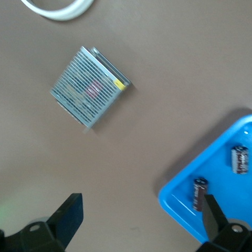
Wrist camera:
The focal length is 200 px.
[INFO] sideways alignment to the capacitors seen at (240, 159) (millimetres; positive means right): +164
[INFO] sideways move to the finned metal box seen at (89, 86) (millimetres; use signs: + is right): -111
[INFO] fingertip plane to the capacitors seen at (240, 159) (millimetres): 205
[INFO] Up/down to aim the gripper at the finned metal box seen at (89, 86) (camera frame): up
